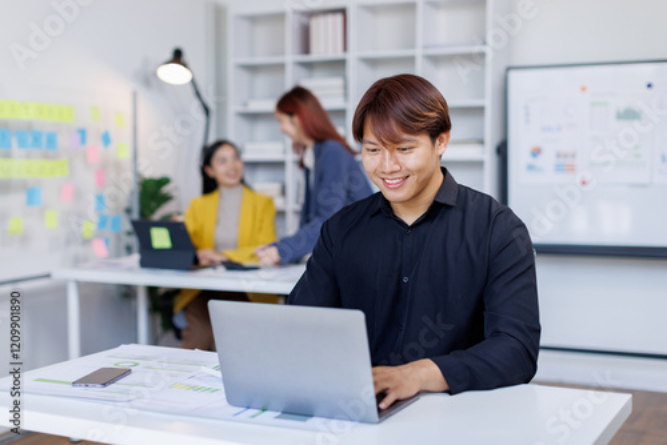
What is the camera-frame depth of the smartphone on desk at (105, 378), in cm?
153.5
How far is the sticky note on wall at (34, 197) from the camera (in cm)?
352.7
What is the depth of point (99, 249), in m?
3.949
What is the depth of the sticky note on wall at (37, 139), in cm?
354.7
